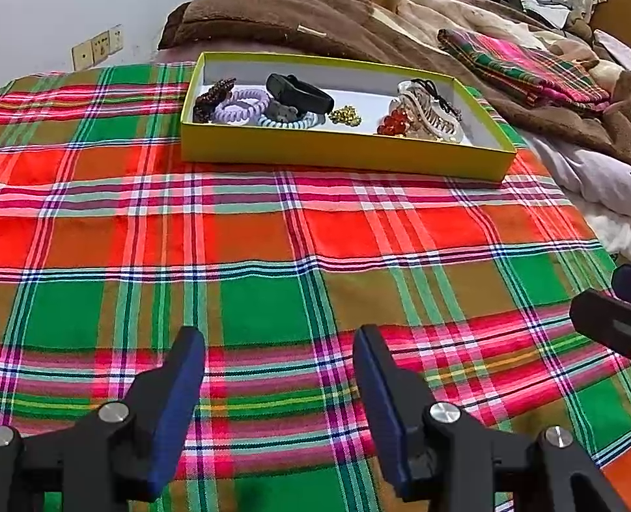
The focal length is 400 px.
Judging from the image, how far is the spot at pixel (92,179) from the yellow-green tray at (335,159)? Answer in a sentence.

A string stretched from the spot at pixel (92,179) to the yellow-green tray at (335,159) would measure 0.180 m.

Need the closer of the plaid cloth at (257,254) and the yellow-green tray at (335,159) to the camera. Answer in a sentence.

Comparing how far the plaid cloth at (257,254) and the yellow-green tray at (335,159) are from the camera, the nearer is the plaid cloth.

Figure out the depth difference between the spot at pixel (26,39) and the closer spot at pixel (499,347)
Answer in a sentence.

Seen from the camera, the spot at pixel (26,39) lies further off than the spot at pixel (499,347) by about 0.490 m.

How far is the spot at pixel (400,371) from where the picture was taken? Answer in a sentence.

The spot at pixel (400,371) sits 0.098 m from the camera.

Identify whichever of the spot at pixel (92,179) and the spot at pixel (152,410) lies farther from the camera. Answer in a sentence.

Given the spot at pixel (92,179) and the spot at pixel (152,410), the farther one from the lens is the spot at pixel (92,179).

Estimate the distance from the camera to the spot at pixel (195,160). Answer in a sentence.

The depth of the spot at pixel (195,160) is 0.278 m.

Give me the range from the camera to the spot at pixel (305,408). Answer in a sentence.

From the lens, the spot at pixel (305,408) is about 0.176 m away.

